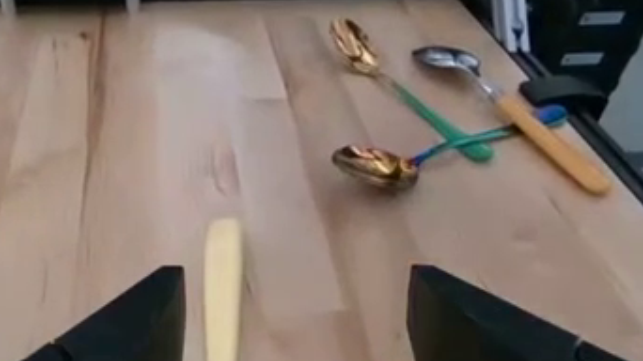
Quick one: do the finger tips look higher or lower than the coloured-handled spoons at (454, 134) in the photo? Lower.
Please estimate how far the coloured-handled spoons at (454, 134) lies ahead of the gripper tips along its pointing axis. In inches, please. 11.7 in.
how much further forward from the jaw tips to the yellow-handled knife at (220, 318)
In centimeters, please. 14.9 cm.
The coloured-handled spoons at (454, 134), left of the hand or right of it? Right.
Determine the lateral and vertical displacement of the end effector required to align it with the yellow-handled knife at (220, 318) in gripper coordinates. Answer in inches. Left 0.8 in, then down 3.8 in.
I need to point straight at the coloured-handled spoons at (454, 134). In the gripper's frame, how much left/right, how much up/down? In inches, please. Right 5.1 in, then down 1.9 in.
